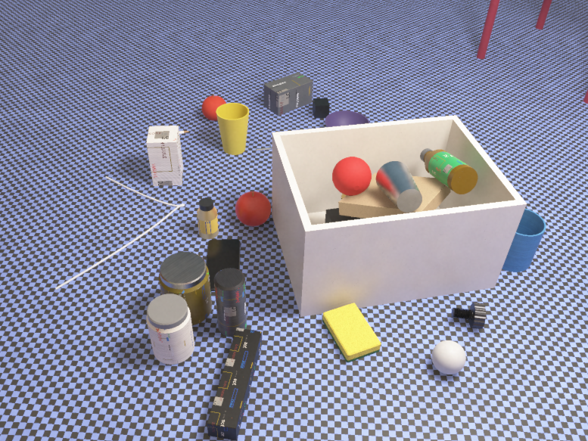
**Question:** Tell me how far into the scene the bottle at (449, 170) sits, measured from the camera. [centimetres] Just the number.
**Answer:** 110.2

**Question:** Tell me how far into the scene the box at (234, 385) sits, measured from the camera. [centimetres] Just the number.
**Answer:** 94.0

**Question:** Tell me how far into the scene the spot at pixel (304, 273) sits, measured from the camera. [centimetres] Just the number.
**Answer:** 101.9

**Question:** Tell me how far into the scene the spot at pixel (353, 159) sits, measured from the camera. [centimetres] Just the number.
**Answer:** 111.6

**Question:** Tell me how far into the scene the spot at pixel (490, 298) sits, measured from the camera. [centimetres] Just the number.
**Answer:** 114.6

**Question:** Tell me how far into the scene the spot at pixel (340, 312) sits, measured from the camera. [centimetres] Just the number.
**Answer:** 107.7

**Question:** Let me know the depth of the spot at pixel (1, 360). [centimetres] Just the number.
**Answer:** 100.6

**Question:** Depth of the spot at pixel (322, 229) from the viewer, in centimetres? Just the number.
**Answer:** 95.7

